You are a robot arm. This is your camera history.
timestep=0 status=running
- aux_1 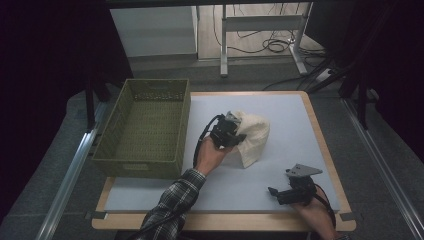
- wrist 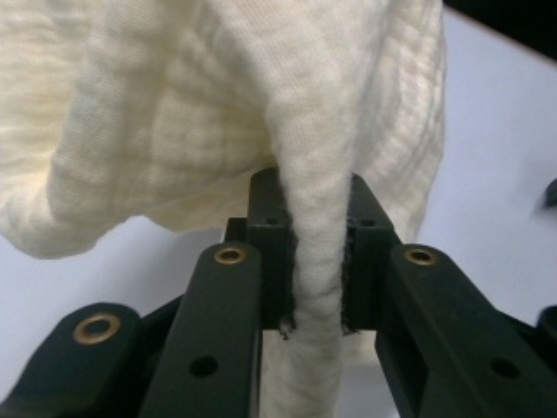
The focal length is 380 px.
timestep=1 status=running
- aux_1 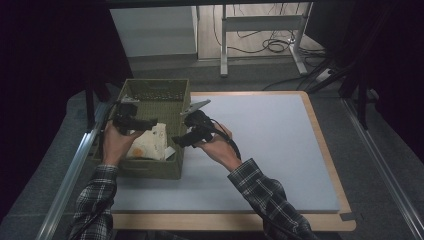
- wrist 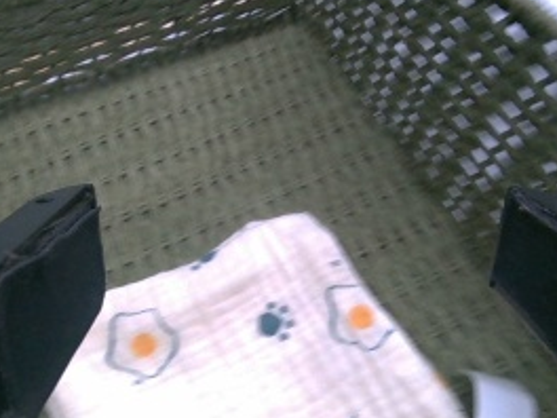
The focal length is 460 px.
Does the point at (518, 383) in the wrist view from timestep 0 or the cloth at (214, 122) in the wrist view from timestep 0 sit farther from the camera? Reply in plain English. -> The cloth at (214, 122) in the wrist view from timestep 0 is deeper.
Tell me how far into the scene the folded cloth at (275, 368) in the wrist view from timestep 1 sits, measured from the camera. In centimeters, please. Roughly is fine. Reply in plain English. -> It's about 19cm away.
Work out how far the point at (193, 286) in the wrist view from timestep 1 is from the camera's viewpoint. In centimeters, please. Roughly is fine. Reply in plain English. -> About 19cm from the camera.
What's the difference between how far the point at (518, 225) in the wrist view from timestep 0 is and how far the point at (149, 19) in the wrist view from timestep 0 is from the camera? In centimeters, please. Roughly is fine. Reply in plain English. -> Approximately 14cm.
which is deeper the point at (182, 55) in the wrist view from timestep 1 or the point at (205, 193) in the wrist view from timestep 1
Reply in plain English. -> It would be the point at (182, 55) in the wrist view from timestep 1.
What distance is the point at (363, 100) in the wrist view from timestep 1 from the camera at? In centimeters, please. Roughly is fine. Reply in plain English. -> That's 28cm.
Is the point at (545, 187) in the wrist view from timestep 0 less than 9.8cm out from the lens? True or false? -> False.
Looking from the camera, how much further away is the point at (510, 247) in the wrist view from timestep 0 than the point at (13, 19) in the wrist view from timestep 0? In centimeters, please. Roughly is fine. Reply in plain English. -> 10cm.
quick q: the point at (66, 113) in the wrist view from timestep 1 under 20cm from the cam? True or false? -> False.
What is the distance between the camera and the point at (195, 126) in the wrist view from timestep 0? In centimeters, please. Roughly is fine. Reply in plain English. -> About 10cm.
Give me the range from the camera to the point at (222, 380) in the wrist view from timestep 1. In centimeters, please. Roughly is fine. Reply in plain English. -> About 18cm from the camera.
